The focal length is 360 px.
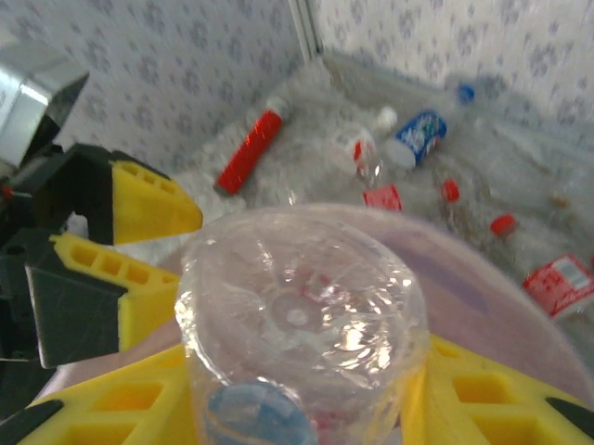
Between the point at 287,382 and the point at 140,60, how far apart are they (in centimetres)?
69.6

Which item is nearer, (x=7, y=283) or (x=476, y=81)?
(x=7, y=283)

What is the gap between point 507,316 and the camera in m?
0.176

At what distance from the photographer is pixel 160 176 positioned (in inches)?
9.41

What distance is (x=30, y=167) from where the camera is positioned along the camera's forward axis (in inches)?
7.25

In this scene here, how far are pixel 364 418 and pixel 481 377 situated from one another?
0.025 m

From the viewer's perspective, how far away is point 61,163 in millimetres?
193

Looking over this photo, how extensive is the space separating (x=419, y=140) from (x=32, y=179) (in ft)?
1.614

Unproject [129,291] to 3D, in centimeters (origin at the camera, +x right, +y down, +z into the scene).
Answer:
(-7.1, 2.9, 15.1)

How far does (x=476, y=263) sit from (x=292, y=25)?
0.781 metres

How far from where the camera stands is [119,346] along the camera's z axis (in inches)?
6.25

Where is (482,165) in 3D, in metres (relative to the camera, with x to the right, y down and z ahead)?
(0.282, -0.088, 0.552)

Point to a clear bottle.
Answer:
[297, 315]

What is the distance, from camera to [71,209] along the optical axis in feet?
0.698

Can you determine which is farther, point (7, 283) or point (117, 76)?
point (117, 76)

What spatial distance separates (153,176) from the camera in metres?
0.235

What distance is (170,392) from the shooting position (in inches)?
2.61

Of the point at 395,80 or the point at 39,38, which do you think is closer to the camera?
the point at 39,38
